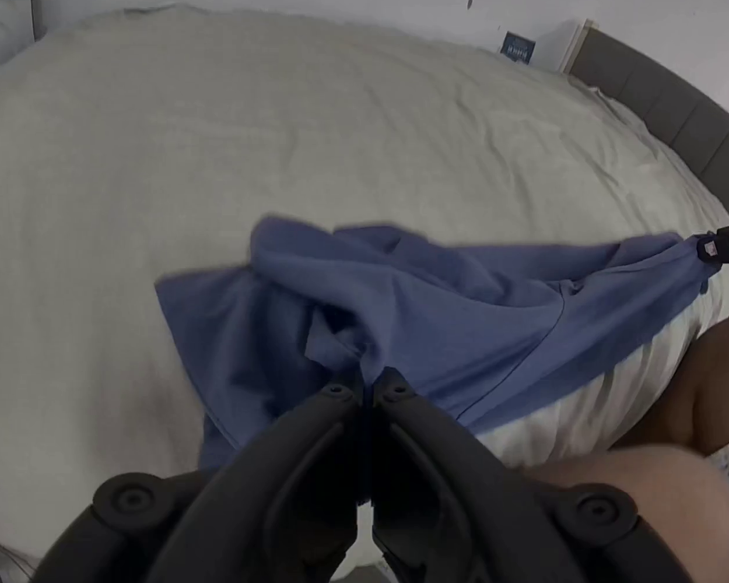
Input: How far away does pixel x=469, y=126 sit from the point where this was shot in inches? Round it. Tell me briefly.
Output: The camera is separated from pixel x=469, y=126 by 17 in.
Input: Pixel x=399, y=59 from pixel x=317, y=159, distance in inches? Round it. Use a full sentence.
Output: Measured in 3D, the distance from pixel x=399, y=59 to pixel x=317, y=159 is 18 in.
Input: Taking pixel x=554, y=378 as the reference, how far behind it is pixel x=399, y=59 in depth in inches? Round it. Use a full sentence.
Output: From the camera, pixel x=399, y=59 is more distant than pixel x=554, y=378 by 14 in.
Input: Need to know the nearer one: pixel x=478, y=243 or pixel x=602, y=210. Use a full sentence.
Output: In this photo, of pixel x=478, y=243 and pixel x=602, y=210, the one closer to the camera is pixel x=478, y=243.
Input: Pixel x=478, y=243 is how far from pixel x=602, y=210 in inches? Round it. Tell me briefly.
Output: The straight-line distance between pixel x=602, y=210 and pixel x=478, y=243 is 11 in.
Input: distance camera pixel x=317, y=159
Measure in inches. Round it. Tell me briefly.
Output: The range from the camera to pixel x=317, y=159 is 12 in.
Input: Tell me the distance between pixel x=469, y=126 and pixel x=554, y=378. Measure in inches. Round it. Tell me briefly.
Output: From pixel x=469, y=126 to pixel x=554, y=378 it is 15 in.
